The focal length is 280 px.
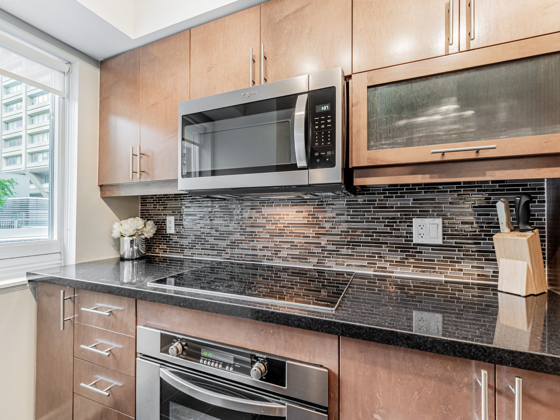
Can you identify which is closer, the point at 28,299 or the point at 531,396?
the point at 531,396

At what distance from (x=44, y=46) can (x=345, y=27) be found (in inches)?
64.7

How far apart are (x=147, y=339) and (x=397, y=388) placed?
909mm

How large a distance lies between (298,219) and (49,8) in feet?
5.26

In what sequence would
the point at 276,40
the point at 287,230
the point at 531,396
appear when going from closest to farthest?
the point at 531,396
the point at 276,40
the point at 287,230

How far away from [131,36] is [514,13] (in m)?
1.77

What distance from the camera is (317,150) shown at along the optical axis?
1.09 m

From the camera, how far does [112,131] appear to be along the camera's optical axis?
173 cm

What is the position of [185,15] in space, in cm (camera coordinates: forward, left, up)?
(141, 48, 99)

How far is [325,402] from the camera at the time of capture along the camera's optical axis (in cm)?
80

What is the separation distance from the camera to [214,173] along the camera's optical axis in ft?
4.31

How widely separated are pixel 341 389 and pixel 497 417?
0.37 metres

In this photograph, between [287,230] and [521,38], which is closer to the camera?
[521,38]

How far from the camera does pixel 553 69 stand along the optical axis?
0.85m

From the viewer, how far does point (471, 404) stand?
2.17 ft

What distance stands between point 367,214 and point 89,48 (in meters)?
1.89

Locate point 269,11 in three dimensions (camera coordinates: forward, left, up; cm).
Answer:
(126, 5, 90)

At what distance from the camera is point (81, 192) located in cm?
169

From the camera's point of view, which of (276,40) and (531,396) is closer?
(531,396)

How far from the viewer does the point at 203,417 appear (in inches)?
39.2

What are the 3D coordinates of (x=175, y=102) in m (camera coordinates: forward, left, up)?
(1.50, 0.56, 0.58)

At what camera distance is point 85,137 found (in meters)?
1.73

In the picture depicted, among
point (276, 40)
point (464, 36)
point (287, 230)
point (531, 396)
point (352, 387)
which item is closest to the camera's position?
point (531, 396)
